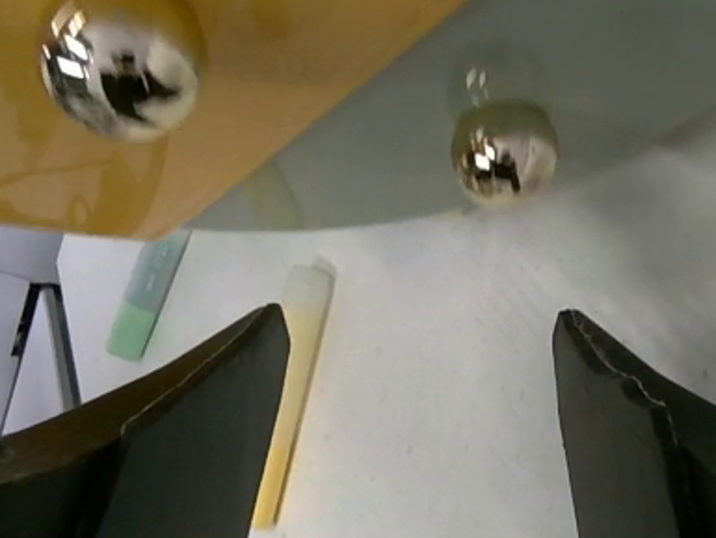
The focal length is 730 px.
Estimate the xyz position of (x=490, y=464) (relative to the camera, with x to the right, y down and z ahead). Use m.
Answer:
(0.041, 0.061, 0.225)

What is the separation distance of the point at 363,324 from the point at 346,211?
3.80 inches

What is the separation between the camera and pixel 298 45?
4.77 inches

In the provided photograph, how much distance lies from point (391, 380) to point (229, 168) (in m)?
0.131

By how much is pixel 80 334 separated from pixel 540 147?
23.81 inches

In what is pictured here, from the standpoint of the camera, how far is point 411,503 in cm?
25.5

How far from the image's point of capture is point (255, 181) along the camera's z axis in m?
0.184

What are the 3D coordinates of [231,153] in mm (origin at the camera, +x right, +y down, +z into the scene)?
(-27, -25, 160)

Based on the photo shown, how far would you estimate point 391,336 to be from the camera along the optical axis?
0.910 feet

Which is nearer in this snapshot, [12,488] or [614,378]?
[12,488]

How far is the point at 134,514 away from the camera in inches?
3.29

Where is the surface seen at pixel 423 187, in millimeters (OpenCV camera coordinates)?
(17, -21, 189)

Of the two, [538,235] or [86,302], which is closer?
[538,235]

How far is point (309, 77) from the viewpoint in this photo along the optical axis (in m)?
0.130

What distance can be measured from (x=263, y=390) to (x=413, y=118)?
0.205 feet

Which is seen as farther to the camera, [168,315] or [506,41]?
[168,315]

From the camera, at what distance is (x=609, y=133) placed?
0.155 metres

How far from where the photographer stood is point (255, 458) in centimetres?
13.3

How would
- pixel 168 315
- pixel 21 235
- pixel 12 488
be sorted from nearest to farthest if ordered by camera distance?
pixel 12 488 < pixel 168 315 < pixel 21 235

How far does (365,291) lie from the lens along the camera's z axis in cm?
29.6

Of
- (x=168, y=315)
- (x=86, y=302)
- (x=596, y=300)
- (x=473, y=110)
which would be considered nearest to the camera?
(x=473, y=110)

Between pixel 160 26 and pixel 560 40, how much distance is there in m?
0.067

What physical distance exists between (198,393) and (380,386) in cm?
18.1
